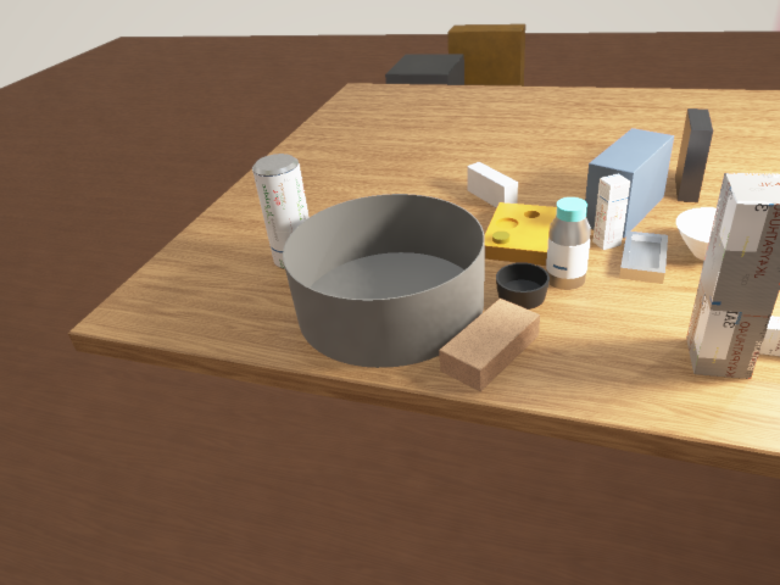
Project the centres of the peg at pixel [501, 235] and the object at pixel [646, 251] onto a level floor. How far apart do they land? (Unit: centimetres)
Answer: 16.3
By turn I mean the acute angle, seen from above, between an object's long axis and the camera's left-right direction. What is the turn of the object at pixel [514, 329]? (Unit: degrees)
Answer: 48
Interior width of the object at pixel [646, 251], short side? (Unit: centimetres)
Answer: 3.2
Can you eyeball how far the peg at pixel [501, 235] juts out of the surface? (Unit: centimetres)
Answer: 0.6
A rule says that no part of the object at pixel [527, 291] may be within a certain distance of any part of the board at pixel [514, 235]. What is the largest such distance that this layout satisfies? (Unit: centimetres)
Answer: 3.7
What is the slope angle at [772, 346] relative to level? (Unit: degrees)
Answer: 90
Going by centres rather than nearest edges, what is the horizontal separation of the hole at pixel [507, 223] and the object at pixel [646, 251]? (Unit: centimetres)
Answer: 16.5
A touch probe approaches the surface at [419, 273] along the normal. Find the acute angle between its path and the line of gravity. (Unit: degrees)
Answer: 0
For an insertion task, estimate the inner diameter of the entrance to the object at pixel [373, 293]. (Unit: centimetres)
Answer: 20.7
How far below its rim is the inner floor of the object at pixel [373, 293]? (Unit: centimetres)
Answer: 7.9
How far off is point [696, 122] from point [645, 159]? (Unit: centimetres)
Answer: 10.8
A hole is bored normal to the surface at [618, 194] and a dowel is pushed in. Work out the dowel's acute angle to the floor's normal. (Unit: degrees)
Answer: 90
